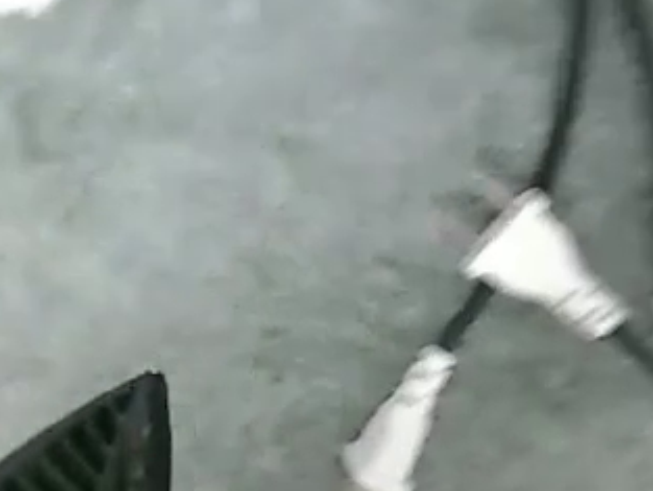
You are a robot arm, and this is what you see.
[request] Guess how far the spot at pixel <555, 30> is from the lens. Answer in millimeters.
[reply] 243
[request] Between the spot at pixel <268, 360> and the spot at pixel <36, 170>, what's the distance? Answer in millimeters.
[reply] 80
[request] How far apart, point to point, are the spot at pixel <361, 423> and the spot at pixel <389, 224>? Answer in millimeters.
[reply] 57
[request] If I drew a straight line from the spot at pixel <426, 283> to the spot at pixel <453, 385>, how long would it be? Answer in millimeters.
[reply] 31
